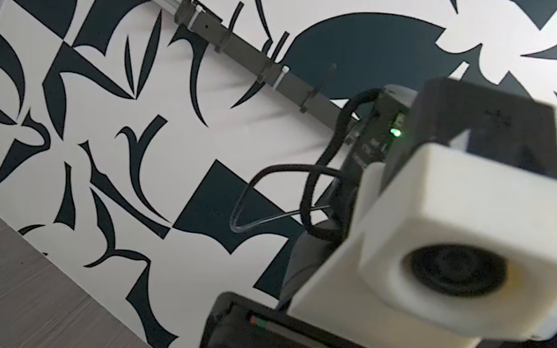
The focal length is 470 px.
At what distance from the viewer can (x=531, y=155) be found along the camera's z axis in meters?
0.111

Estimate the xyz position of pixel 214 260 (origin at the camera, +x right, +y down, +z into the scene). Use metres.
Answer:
(-0.112, 0.137, 0.785)

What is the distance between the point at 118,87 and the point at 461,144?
731mm

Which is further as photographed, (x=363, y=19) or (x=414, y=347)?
(x=363, y=19)

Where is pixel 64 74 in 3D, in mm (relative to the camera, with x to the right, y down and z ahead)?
(-370, -164, 763)

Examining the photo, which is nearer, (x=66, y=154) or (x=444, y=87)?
(x=444, y=87)

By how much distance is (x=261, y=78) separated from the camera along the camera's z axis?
2.353 ft

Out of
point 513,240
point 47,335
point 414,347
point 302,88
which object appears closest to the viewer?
point 513,240

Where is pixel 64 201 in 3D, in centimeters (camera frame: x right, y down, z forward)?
(-38.7, 4.4, 79.0)

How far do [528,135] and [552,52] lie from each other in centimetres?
68.6

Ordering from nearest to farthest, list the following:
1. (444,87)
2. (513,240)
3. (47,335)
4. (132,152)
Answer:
1. (513,240)
2. (444,87)
3. (47,335)
4. (132,152)

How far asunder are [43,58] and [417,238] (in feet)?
2.682

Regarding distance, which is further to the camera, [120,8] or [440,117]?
[120,8]

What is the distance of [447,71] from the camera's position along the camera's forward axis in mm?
729

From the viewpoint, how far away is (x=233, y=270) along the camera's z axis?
0.784 m

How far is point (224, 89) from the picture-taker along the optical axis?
2.464 ft

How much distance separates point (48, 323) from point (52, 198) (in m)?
0.253

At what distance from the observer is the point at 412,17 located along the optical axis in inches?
28.50

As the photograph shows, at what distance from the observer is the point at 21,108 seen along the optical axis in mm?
775

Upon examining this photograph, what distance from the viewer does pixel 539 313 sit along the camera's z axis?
4.15 inches

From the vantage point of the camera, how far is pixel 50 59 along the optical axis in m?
0.762

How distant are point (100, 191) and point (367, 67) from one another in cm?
46.6

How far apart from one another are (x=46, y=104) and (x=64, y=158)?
0.314ft
